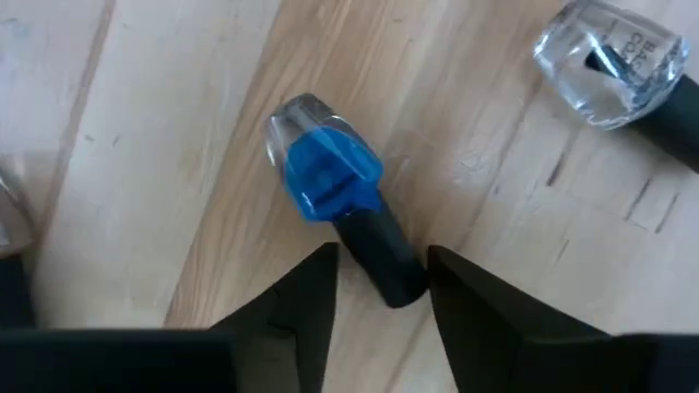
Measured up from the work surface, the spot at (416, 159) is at 0.0 inches.
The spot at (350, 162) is 0.6 inches above the work surface.
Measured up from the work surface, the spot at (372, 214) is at 0.6 inches.
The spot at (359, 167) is 0.7 inches above the work surface.
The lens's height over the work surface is 4.2 inches.
